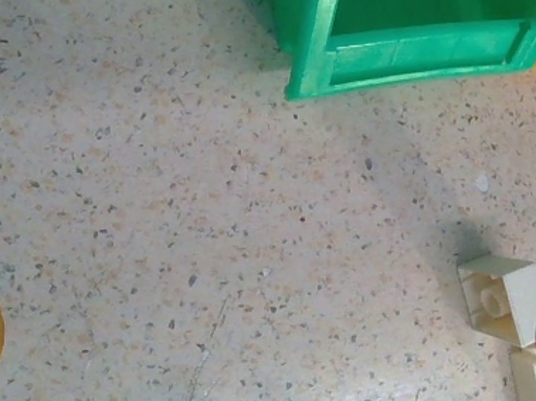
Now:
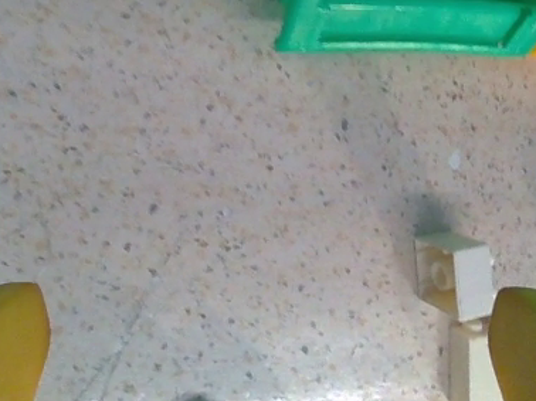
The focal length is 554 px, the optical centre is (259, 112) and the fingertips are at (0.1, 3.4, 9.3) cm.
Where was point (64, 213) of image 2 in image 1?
[102, 299]
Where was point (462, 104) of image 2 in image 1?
[479, 124]
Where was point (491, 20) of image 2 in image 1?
[492, 39]
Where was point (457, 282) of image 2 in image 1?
[512, 307]
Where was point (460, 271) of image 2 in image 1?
[512, 295]
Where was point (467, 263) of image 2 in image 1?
[518, 285]
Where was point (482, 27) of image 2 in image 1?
[485, 47]
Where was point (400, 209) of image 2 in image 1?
[438, 239]
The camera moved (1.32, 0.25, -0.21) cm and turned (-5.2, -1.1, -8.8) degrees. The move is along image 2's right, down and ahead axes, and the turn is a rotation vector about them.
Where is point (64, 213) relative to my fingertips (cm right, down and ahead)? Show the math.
Match in image 1: (102, 299)
Lens distortion: small
Corrected for the turn = (102, 299) rotated by (5.2, 1.1, 8.8) degrees = (95, 219)
Parallax in x = 95 − 64 = 31 px
Pixels from centre = 95 − 259 = -164 px
Depth = (focal length × move right − pixels from centre × move ahead) / parallax = (554 × 1.32 − (-164) × (-0.21)) / 31 = (731.28 − 34.44) / 31 = 696.84 / 31 = 22.5 cm
Right of the camera = (x − centre x) × depth / focal length = (64 − 259) × 22.5 / 554 = -7.9 cm
Down from the camera = (y − centre y) × depth / focal length = (213 − 112) × 22.5 / 554 = 4.1 cm
Offset = (right, down, depth) − fingertips = (-7.9, 4.1, 22.5) − (0.1, 3.4, 9.3) = (-8.0, 0.7, 13.2) cm
Between the fingers? no
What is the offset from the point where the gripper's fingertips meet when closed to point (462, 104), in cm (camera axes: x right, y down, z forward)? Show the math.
Match in image 1: (479, 124)
Lens distortion: small
Corrected for the turn = (479, 124) rotated by (5.2, 1.1, 8.8) degrees = (491, 108)
Parallax in x = 491 − 462 = 29 px
Pixels from centre = 491 − 259 = 232 px
Depth = (focal length × move right − pixels from centre × move ahead) / parallax = (554 × 1.32 − 232 × (-0.21)) / 29 = (731.28 − (-48.72)) / 29 = 780 / 29 = 26.9 cm
Right of the camera = (x − centre x) × depth / focal length = (462 − 259) × 26.9 / 554 = 9.9 cm
Down from the camera = (y − centre y) × depth / focal length = (104 − 112) × 26.9 / 554 = -0.4 cm
Offset = (right, down, depth) − fingertips = (9.9, -0.4, 26.9) − (0.1, 3.4, 9.3) = (9.8, -3.8, 17.6) cm
Between the fingers? no
